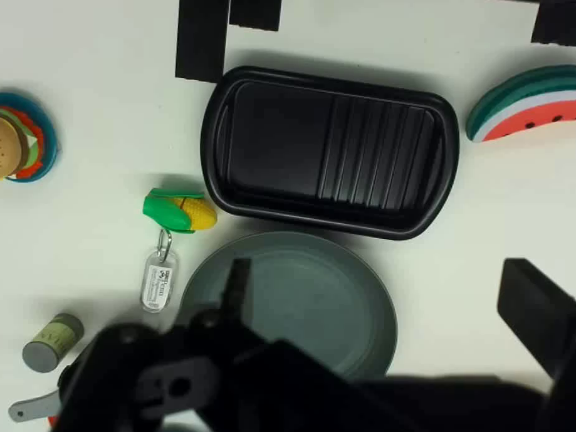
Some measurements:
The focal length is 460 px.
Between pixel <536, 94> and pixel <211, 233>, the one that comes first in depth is pixel <536, 94>.
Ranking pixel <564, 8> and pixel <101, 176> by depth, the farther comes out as pixel <101, 176>.
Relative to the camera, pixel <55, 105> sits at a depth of four hundred ninety-four millimetres.
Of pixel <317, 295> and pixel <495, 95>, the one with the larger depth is pixel <317, 295>.
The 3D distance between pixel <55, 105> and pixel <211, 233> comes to two hundred seventeen millimetres.
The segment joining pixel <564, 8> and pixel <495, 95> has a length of ninety-eight millimetres.
